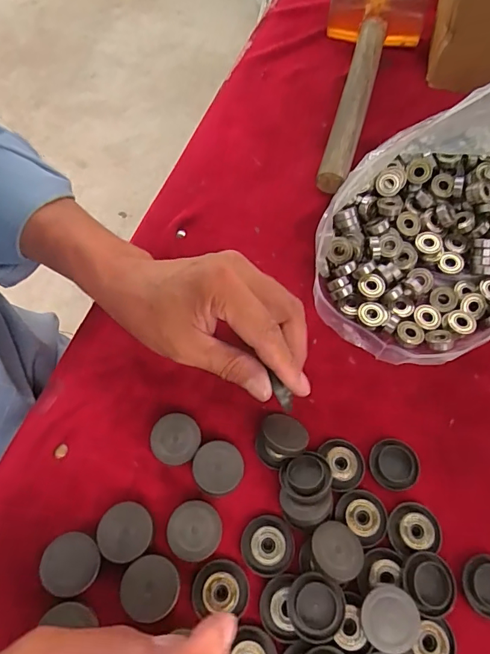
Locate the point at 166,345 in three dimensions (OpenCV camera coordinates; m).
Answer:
(-0.049, 0.011, 0.283)

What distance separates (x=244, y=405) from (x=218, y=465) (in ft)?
0.163

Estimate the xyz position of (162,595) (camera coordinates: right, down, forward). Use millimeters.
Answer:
(-48, 155, 268)

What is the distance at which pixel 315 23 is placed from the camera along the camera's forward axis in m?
0.543

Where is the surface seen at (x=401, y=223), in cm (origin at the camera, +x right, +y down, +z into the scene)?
(13.1, -8.7, 36.9)

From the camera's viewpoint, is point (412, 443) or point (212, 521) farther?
point (412, 443)

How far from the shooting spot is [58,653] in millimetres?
196

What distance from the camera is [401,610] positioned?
10.12 inches

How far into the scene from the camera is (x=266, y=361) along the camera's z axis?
27.4cm

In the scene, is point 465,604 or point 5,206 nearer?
point 465,604

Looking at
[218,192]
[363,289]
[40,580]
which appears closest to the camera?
[40,580]

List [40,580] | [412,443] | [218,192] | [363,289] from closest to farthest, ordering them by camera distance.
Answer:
[40,580], [412,443], [363,289], [218,192]

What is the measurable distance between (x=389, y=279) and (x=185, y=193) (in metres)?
0.206

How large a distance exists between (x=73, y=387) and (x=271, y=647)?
0.209m

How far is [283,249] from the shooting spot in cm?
39.0

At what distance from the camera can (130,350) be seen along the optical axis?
342 millimetres

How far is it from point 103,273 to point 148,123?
1.336m

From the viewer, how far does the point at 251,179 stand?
17.39 inches

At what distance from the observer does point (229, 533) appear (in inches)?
11.57

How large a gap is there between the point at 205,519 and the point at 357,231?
247 millimetres

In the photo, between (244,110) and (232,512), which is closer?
(232,512)

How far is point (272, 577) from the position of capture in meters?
0.278

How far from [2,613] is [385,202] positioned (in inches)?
15.23
